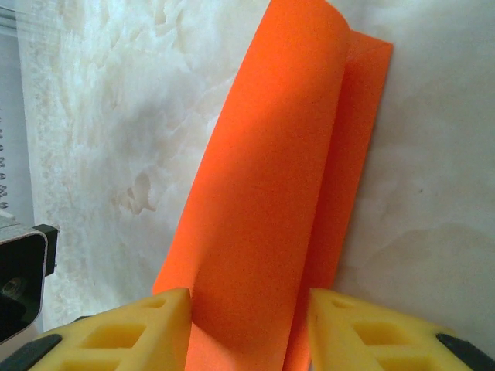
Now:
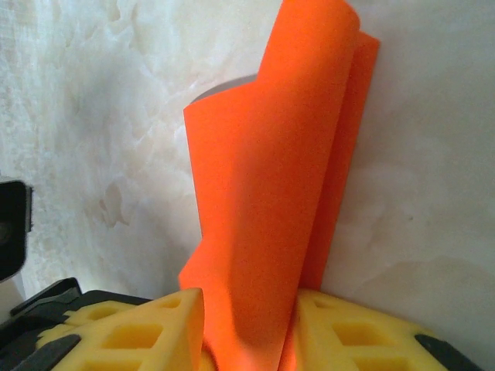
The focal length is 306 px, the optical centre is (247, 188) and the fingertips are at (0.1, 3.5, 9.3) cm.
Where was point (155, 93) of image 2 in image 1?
[193, 87]
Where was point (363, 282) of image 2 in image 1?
[376, 251]
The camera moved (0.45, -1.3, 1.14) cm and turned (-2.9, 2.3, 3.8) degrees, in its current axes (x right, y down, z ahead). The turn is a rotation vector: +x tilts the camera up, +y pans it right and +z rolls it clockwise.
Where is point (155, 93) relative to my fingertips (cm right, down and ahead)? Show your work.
In image 1: (193, 87)
Lens distortion: small
Without the rotation = (193, 87) rotated by (2.9, -2.3, -3.8) degrees = (172, 73)
Parallax in y = 73 - 93 = -20 px
Pixels from centre = 73 - 188 = -115 px
Depth = (focal length * move down - pixels from centre * move ahead) / parallax = (306 * (-1.3) - (-115) * 1.14) / (-20) = (-397.8 - (-131.1)) / (-20) = -266.7 / (-20) = 13.3 cm
Right of the camera = (x - centre x) * depth / focal length = (155 - 247) * 13.3 / 306 = -4.0 cm
Down from the camera = (y - centre y) * depth / focal length = (93 - 188) * 13.3 / 306 = -4.1 cm
Offset = (right, down, depth) - fingertips = (-4.0, -4.1, 13.3) - (0.1, 3.5, 9.3) = (-4.1, -7.6, 4.0) cm
Between the fingers? no
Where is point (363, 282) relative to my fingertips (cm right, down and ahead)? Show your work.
In image 1: (376, 251)
Lens distortion: small
Without the rotation = (376, 251) rotated by (2.9, -2.3, -3.8) degrees = (364, 226)
Parallax in y = 226 - 282 = -56 px
Pixels from centre = 226 - 188 = 38 px
Depth = (focal length * move down - pixels from centre * move ahead) / parallax = (306 * (-1.3) - 38 * 1.14) / (-56) = (-397.8 - 43.32) / (-56) = -441.12 / (-56) = 7.9 cm
Right of the camera = (x - centre x) * depth / focal length = (363 - 247) * 7.9 / 306 = 3.0 cm
Down from the camera = (y - centre y) * depth / focal length = (282 - 188) * 7.9 / 306 = 2.4 cm
Offset = (right, down, depth) - fingertips = (3.0, 2.4, 7.9) - (0.1, 3.5, 9.3) = (2.9, -1.1, -1.4) cm
Between the fingers? maybe
